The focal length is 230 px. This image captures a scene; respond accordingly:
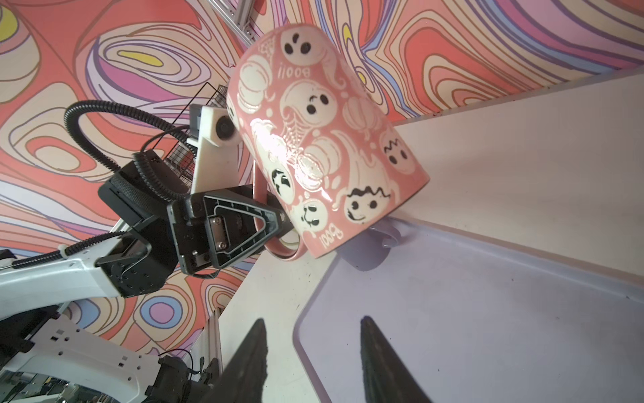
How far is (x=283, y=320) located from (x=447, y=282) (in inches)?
12.90

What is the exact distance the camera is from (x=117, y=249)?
0.292m

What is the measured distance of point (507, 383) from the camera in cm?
19.4

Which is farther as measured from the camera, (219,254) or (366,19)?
(366,19)

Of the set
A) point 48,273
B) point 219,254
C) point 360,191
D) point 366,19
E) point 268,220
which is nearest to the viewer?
point 360,191

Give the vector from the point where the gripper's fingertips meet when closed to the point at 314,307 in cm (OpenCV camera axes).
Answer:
(1.1, 13.7, 32.9)

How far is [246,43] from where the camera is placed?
715 mm

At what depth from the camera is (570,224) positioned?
0.224 m

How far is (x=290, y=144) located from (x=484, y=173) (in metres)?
0.332

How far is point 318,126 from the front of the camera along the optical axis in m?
0.116

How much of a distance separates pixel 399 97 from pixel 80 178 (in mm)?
855

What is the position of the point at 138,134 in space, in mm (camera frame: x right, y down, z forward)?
(-484, -178, 639)

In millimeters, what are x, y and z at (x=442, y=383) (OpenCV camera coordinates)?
(134, 171, 225)

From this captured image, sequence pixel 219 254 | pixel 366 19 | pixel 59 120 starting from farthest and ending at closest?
pixel 59 120
pixel 366 19
pixel 219 254

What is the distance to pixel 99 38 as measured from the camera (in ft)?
1.905

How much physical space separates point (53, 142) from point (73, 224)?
0.203 m

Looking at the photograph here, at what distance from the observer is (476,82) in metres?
0.413

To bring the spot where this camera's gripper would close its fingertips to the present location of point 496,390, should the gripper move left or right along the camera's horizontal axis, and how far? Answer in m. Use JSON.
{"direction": "right", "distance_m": 0.166}

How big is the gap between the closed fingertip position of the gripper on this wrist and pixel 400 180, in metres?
0.078

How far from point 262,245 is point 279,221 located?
0.028 meters

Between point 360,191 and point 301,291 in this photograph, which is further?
point 301,291

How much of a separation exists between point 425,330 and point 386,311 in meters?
0.057

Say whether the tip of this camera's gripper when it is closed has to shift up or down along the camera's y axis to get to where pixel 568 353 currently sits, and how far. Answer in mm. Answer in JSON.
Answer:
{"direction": "down", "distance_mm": 63}

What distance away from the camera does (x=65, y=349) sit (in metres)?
0.341

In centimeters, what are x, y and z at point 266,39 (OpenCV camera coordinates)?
(-2.3, -8.2, 12.2)

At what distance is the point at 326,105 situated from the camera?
0.382 ft
